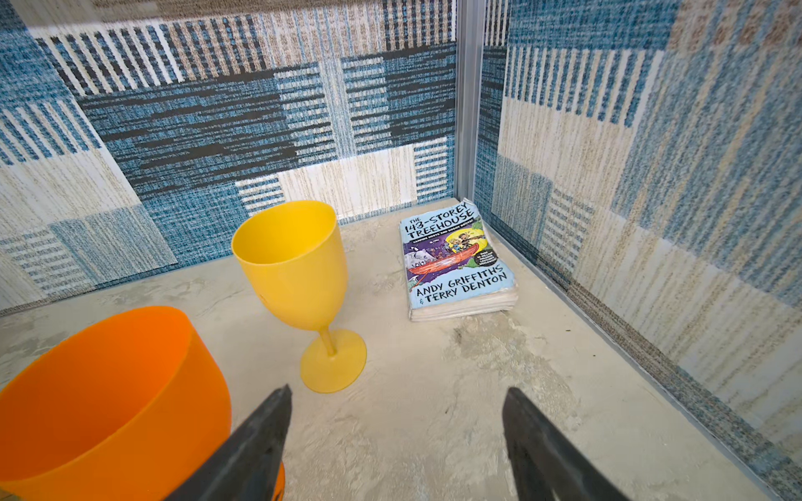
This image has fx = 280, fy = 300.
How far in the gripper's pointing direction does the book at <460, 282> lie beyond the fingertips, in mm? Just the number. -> 235
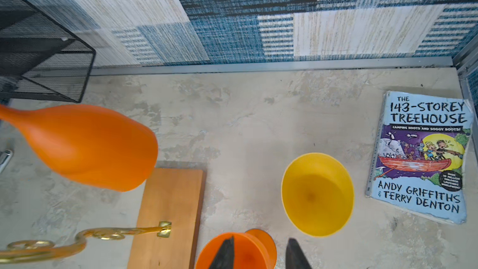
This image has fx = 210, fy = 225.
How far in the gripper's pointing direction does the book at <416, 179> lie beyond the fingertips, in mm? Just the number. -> 222
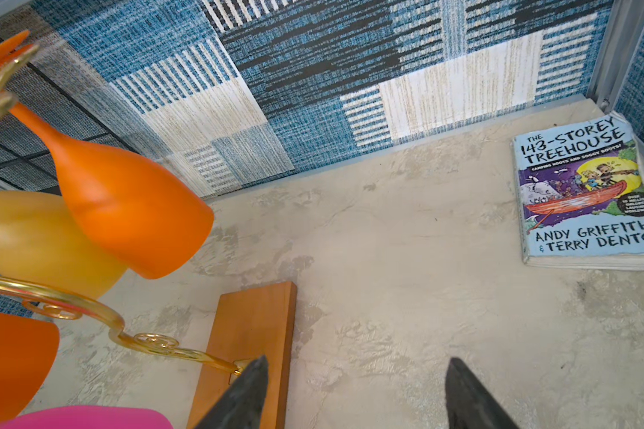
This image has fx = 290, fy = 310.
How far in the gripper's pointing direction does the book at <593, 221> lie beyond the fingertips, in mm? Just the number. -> 226
